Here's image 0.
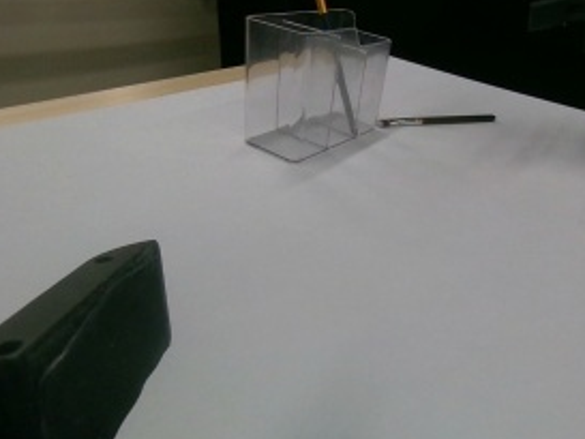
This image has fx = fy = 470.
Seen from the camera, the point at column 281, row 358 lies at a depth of 0.210 meters.
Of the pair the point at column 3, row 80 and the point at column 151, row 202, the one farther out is the point at column 3, row 80.
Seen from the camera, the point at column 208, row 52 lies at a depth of 1.731 meters.
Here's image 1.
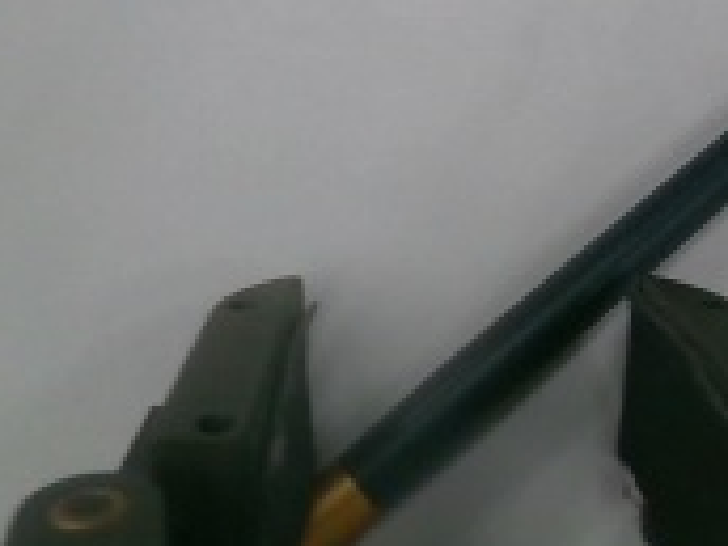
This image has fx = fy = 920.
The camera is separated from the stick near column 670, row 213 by 0.114 meters.
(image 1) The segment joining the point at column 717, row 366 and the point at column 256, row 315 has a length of 0.041 meters.
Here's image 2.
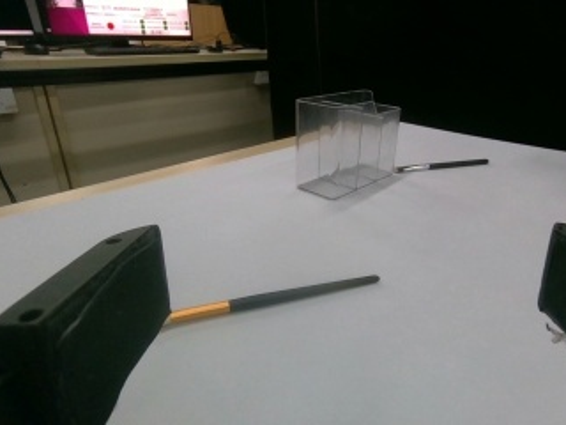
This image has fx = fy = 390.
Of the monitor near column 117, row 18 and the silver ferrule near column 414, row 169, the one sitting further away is the monitor.
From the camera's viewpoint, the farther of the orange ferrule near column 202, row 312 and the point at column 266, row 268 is the point at column 266, row 268.
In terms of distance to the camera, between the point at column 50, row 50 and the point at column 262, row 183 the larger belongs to the point at column 50, row 50.
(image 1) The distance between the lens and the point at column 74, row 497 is 0.066 meters.
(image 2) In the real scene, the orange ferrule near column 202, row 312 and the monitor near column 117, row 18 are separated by 1.834 meters, point to point.
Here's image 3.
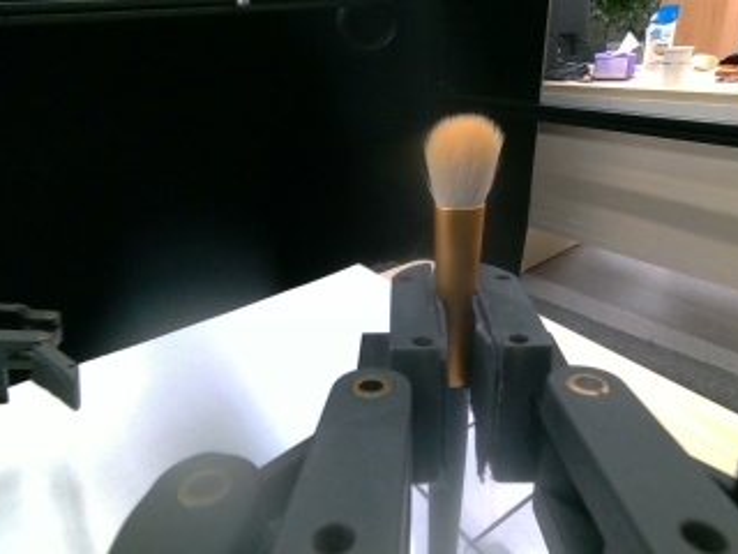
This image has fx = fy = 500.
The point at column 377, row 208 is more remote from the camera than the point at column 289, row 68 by 0.276 meters.
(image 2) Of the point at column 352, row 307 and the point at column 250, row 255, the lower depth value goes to the point at column 352, row 307.
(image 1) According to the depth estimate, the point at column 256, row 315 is 0.087 meters from the camera.
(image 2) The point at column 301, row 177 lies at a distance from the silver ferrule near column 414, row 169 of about 0.168 meters.
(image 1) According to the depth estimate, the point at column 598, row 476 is 0.110 meters from the camera.
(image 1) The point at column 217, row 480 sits 0.068 meters from the camera.
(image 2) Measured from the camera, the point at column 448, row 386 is 0.195 meters away.
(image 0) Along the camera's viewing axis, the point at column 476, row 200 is 0.349 meters out.
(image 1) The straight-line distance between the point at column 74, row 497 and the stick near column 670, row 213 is 0.079 meters.
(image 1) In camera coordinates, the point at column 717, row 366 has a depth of 0.076 meters.
